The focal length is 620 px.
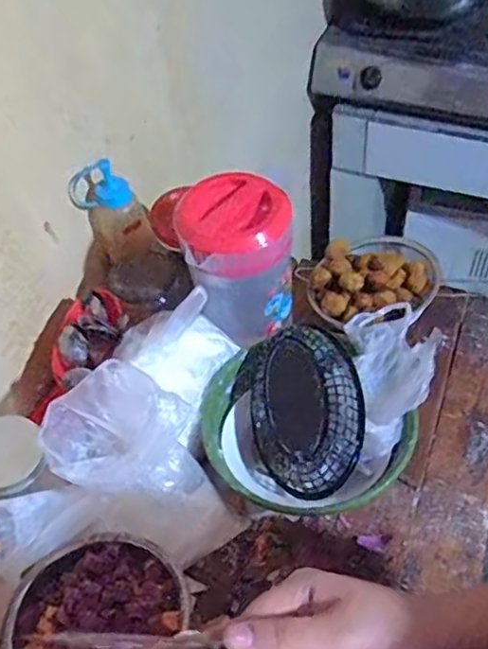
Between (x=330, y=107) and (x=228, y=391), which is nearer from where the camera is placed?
(x=228, y=391)

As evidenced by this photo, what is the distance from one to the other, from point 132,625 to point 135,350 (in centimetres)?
28.4

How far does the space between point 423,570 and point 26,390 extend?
56.2cm

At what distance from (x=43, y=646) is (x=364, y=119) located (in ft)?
4.398

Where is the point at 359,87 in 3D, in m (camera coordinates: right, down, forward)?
(0.275, -0.547, 1.515)

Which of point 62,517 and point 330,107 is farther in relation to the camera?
point 330,107

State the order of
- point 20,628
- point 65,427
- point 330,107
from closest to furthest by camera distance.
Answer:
point 20,628 < point 65,427 < point 330,107

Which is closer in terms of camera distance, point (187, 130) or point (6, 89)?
point (6, 89)

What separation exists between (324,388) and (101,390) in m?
0.231

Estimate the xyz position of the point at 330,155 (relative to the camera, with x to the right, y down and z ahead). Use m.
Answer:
(0.223, -0.422, 1.628)

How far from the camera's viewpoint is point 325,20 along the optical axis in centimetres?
151.8

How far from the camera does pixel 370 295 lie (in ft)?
2.677

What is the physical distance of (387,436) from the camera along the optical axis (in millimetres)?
665

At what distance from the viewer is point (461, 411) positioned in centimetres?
76.9

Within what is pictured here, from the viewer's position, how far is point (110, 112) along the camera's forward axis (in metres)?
0.880

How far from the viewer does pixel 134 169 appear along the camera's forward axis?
0.936 m

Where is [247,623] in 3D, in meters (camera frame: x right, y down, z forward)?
(0.001, 0.146, 0.286)

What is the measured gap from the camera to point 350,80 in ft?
4.968

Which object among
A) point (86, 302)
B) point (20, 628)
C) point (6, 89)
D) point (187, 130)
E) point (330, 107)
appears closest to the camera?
point (20, 628)

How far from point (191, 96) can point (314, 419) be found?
2.174 feet

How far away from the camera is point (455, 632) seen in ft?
0.985

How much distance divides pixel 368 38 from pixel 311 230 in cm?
47.3

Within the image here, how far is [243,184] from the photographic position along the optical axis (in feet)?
2.343
